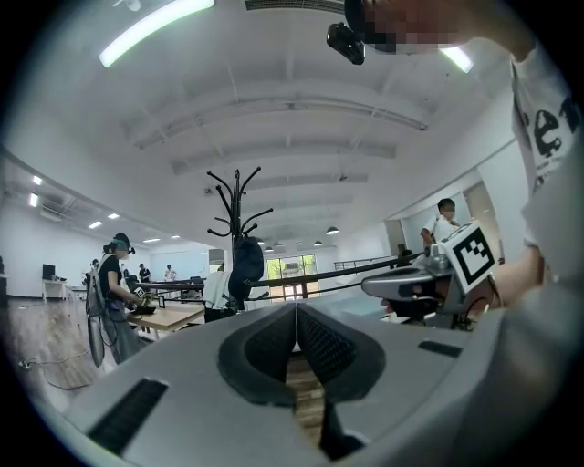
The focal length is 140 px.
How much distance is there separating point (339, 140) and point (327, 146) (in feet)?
1.036

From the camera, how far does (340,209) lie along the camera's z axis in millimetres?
5763

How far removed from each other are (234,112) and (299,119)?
112.7 centimetres

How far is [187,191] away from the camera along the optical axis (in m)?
3.164

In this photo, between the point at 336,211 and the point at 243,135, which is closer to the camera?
the point at 243,135

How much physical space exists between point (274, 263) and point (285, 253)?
698mm

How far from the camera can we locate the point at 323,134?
2.479m

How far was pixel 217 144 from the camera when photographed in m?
2.279

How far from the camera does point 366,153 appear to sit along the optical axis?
2.981 meters

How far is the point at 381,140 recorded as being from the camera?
260.2 centimetres

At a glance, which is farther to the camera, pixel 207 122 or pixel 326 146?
pixel 326 146

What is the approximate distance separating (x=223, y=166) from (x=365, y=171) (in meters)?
4.034

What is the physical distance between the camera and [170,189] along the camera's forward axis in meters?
2.836

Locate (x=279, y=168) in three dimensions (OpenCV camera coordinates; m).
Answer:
(-0.352, -1.725, 3.438)

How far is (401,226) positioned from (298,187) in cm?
480.2

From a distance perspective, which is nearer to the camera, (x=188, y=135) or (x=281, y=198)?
(x=188, y=135)

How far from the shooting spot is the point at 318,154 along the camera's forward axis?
3.032 m

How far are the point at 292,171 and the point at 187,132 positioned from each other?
2.617 metres

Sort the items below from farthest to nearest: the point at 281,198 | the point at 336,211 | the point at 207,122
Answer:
1. the point at 336,211
2. the point at 281,198
3. the point at 207,122

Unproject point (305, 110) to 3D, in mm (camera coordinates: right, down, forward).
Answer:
(199, -1988, 1793)

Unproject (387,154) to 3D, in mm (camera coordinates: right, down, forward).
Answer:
(2547, -2129, 2995)

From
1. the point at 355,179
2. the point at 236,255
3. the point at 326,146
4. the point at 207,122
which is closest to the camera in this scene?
the point at 236,255

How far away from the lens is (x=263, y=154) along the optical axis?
2.808 m
